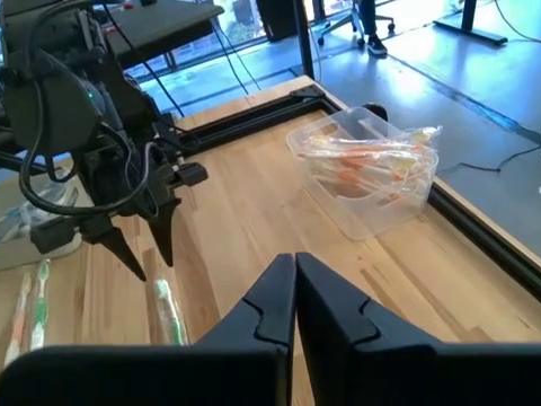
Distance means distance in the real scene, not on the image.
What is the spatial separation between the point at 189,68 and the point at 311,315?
3788mm

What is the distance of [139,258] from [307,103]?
0.455m

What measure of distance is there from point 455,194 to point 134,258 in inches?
16.38

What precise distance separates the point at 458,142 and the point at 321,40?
191.5cm

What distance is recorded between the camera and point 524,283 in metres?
0.391

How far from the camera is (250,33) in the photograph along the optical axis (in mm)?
3557

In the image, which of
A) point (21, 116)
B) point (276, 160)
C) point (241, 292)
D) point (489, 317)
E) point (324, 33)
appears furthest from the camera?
point (324, 33)

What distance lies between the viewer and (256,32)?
3557mm

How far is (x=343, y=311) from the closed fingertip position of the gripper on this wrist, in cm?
4.1

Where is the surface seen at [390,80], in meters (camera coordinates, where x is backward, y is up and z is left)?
(-2.602, 0.870, -0.853)

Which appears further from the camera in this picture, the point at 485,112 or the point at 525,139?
the point at 485,112

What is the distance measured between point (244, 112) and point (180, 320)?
0.491 meters

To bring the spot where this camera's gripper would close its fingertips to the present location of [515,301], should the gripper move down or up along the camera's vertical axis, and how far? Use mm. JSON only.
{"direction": "down", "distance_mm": 85}

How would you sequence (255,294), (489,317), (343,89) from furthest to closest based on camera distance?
(343,89) → (489,317) → (255,294)

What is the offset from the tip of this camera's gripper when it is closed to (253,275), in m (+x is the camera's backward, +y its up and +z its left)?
(-0.365, -0.076, 0.031)

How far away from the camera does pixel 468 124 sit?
6.661 ft

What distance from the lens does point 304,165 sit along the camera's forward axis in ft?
1.830

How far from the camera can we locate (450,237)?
460 mm

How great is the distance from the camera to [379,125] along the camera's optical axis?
1.754 feet

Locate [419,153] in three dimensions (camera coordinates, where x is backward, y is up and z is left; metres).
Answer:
(-0.451, 0.060, -0.184)

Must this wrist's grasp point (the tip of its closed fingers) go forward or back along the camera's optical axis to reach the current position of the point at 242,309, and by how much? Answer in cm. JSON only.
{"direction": "back", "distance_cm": 4.0}

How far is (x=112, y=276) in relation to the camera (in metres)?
0.521

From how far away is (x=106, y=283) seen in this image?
51.4 centimetres

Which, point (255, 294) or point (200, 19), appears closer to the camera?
point (255, 294)

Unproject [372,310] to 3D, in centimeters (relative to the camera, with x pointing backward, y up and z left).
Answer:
(-6.9, -2.0, -1.9)

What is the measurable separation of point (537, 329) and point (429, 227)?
16.1 centimetres

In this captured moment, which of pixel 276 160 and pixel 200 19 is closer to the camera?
pixel 276 160
